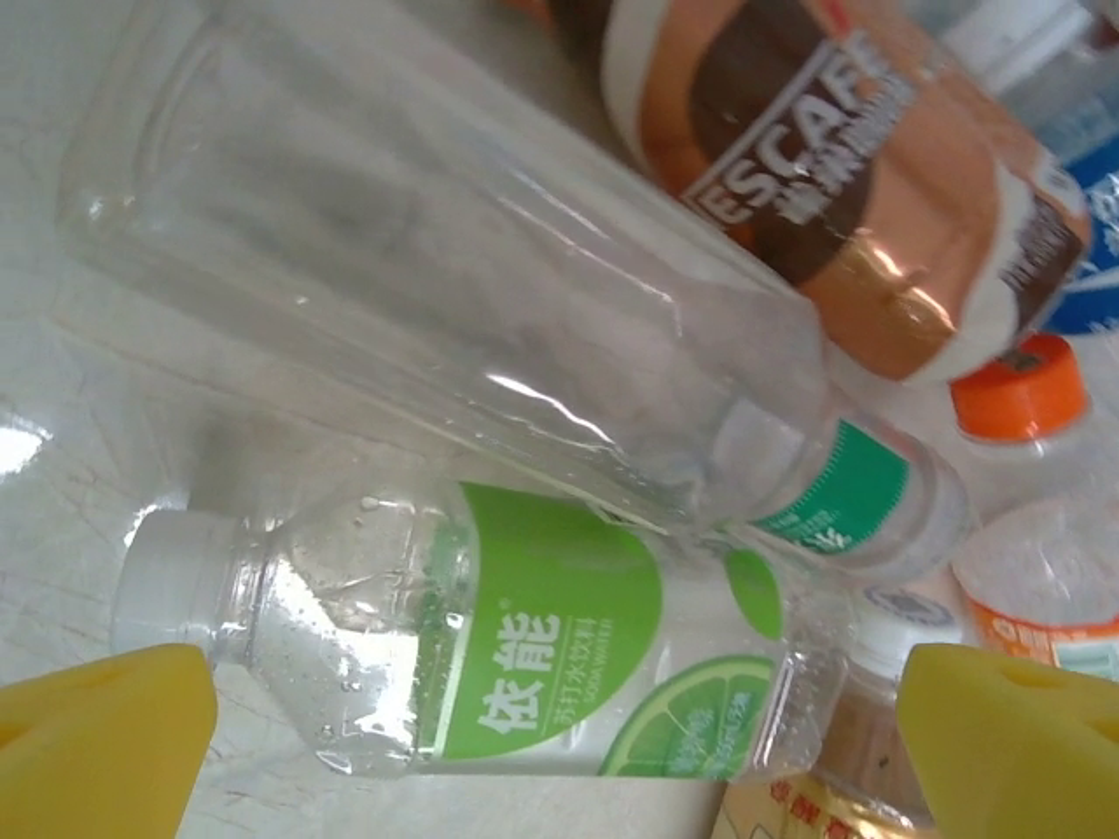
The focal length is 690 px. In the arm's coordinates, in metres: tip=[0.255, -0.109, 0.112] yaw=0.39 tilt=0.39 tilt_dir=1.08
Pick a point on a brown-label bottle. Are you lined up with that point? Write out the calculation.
Brown-label bottle: at (840, 159)
Going straight down, the gripper lands at: (469, 531)
Gap right in the image ≈ 0.070 m
Gap up in the image ≈ 0.075 m
Image right, in the arm's axes = (cos(yaw), sin(yaw)) = (cos(0.39), sin(0.39)) = (0.925, 0.380)
Image up, in the arm's axes = (-sin(yaw), cos(yaw)) = (-0.380, 0.925)
Move = gap right * image right + gap up * image up = 0.070 * (0.925, 0.380) + 0.075 * (-0.380, 0.925) = (0.036, 0.096) m
Goal = tip + move = (0.255, -0.109) + (0.036, 0.096) = (0.291, -0.013) m
Length of the move = sqrt(0.036^2 + 0.096^2) = 0.103 m
Lined up (within 0.02 m)? 0.103 >= 0.02, so no
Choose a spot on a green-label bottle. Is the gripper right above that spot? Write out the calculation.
Green-label bottle: at (523, 656)
Going straight down, the gripper lands at: (469, 531)
Gap right in the image ≈ 0.008 m
Gap up in the image ≈ -0.024 m
Image right, in the arm's axes = (cos(yaw), sin(yaw)) = (cos(0.39), sin(0.39)) = (0.925, 0.380)
Image up, in the arm's axes = (-sin(yaw), cos(yaw)) = (-0.380, 0.925)
Move = gap right * image right + gap up * image up = 0.008 * (0.925, 0.380) + (-0.024) * (-0.380, 0.925) = (0.017, -0.019) m
Goal = tip + move = (0.255, -0.109) + (0.017, -0.019) = (0.272, -0.128) m
Length of the move = sqrt(0.017^2 + (-0.019)^2) = 0.025 m
Lined up (within 0.02 m)? 0.025 >= 0.02, so no
